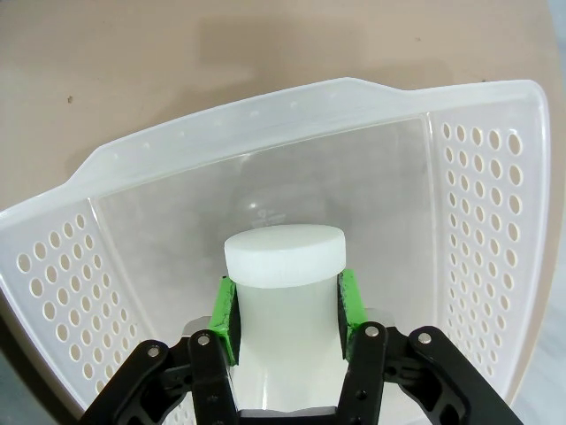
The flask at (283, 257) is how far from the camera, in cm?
~12.2 cm
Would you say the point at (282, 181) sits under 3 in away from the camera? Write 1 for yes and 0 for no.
0
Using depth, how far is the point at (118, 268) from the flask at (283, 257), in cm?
~10.9 cm
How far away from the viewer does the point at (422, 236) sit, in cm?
~17.6 cm
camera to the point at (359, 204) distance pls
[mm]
~167 mm
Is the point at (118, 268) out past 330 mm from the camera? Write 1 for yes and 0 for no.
0
